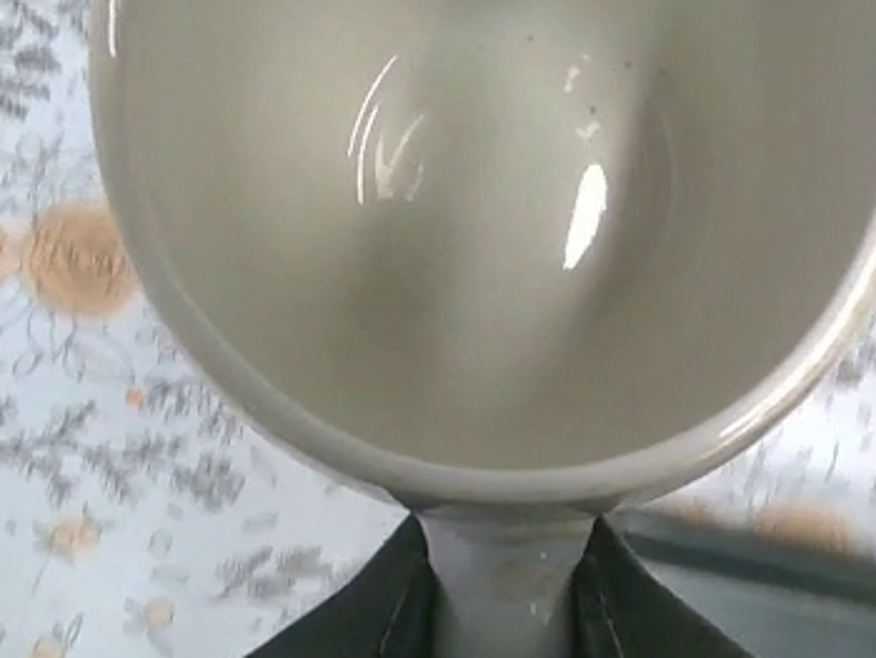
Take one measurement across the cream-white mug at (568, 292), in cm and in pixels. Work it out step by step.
Physical size: about 7.0 cm
Edges: (148, 292), (874, 292)
Apparent size = 874 - 148 = 726 px
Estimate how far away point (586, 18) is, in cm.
13.3
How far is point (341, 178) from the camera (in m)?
0.14
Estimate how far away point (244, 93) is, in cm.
11.9
